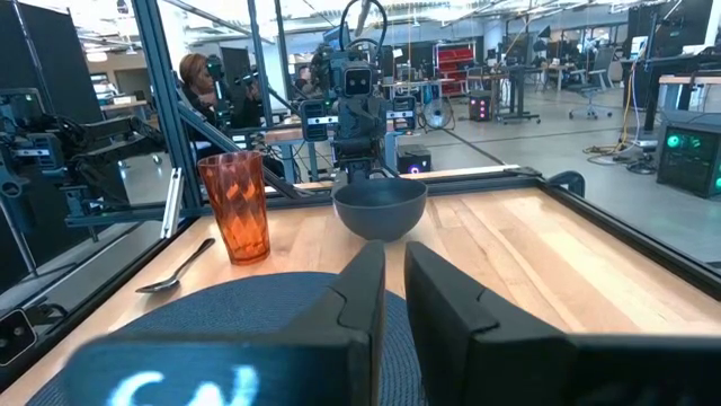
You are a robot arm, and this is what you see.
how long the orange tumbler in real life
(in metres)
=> 0.169
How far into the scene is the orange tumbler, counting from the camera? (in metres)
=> 0.528
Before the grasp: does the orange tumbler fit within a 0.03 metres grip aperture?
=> nope
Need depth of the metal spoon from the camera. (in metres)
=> 0.518
